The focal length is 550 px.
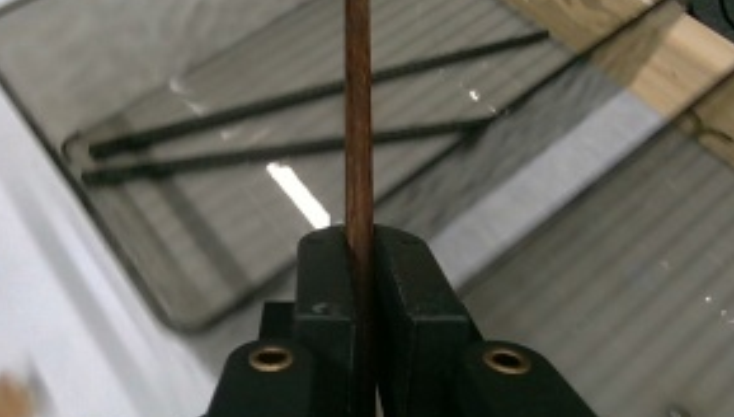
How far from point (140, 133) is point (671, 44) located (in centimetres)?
26.6

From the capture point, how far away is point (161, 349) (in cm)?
21.4

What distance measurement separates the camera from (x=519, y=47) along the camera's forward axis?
0.996ft

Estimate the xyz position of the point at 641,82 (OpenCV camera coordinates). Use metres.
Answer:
(0.134, -0.062, 0.291)

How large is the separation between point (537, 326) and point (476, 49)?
0.485 ft

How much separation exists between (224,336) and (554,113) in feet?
0.528

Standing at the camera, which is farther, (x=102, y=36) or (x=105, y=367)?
(x=102, y=36)

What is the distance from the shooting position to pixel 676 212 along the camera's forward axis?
0.852 ft

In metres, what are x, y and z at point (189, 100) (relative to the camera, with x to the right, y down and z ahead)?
(-0.091, -0.055, 0.275)

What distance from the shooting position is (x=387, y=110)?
10.93 inches

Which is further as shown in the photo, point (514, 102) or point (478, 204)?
point (478, 204)

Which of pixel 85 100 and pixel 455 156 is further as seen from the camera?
pixel 85 100

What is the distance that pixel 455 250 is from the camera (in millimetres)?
244

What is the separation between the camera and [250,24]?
0.968ft

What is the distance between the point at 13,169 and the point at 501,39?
258 mm

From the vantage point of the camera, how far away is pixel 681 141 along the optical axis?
27.9 centimetres

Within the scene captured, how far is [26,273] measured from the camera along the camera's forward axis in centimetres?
22.6

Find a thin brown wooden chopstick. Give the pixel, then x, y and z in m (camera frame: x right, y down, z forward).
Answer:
[356,87], at (-0.002, -0.022, 0.100)
